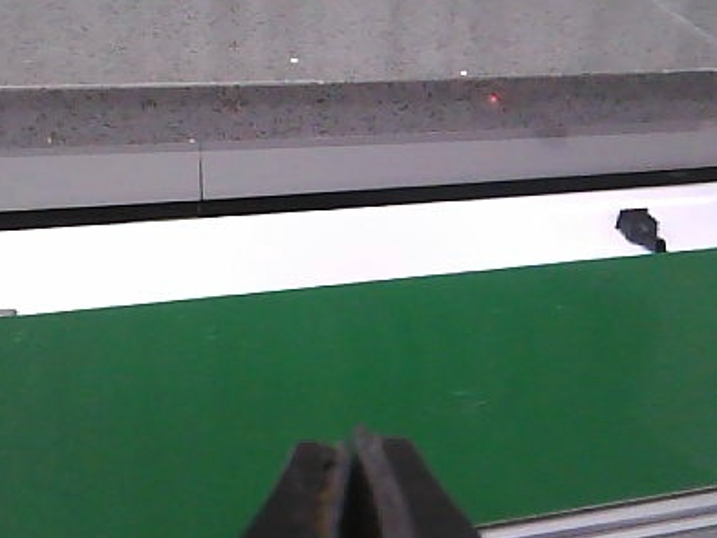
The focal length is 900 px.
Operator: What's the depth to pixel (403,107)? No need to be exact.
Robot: 59 cm
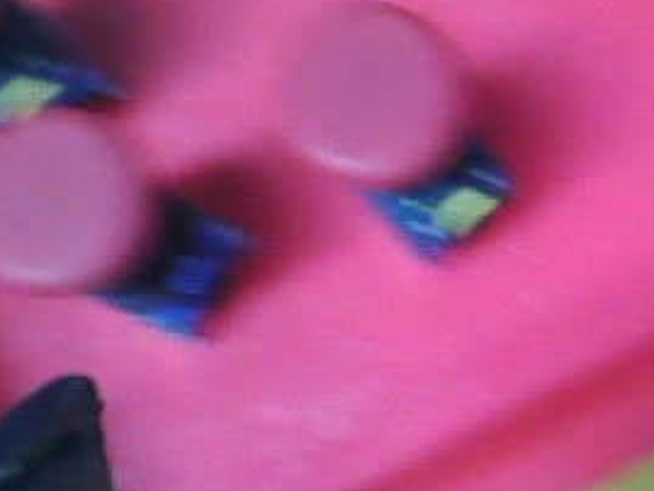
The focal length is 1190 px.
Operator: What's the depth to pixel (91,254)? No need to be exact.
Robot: 25 cm
